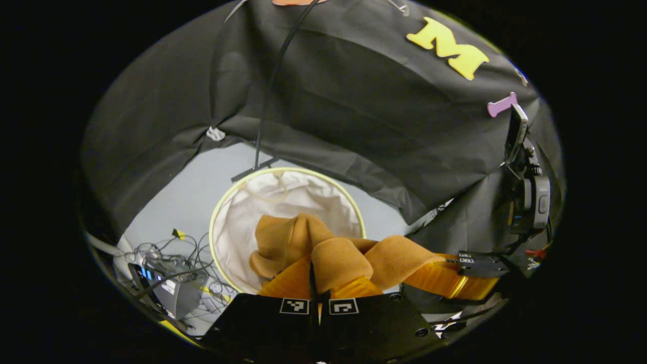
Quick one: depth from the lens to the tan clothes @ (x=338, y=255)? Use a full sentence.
The depth of the tan clothes @ (x=338, y=255) is 11.9 cm.
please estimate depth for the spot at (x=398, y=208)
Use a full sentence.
The depth of the spot at (x=398, y=208) is 112.4 cm.
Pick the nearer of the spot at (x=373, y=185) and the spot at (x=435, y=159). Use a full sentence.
Of the spot at (x=373, y=185) and the spot at (x=435, y=159), the one in front from the camera's view is the spot at (x=435, y=159).
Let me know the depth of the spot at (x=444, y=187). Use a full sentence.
From the viewpoint of this photo, the spot at (x=444, y=187) is 81.3 cm away.
